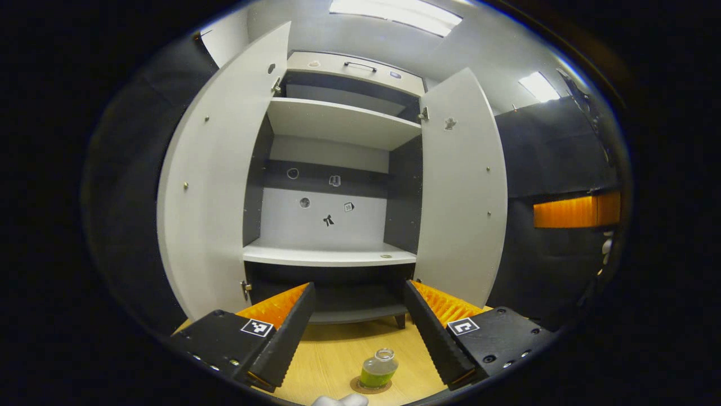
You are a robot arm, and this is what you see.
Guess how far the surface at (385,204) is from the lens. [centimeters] Around 72.7 centimeters.
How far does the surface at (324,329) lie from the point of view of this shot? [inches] Around 18.0 inches.
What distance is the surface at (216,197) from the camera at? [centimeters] Around 20.3 centimeters.
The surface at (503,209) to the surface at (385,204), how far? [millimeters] Around 509 millimeters.
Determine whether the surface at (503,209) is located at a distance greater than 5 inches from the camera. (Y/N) Y.
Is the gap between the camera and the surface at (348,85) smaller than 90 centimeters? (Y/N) Y.
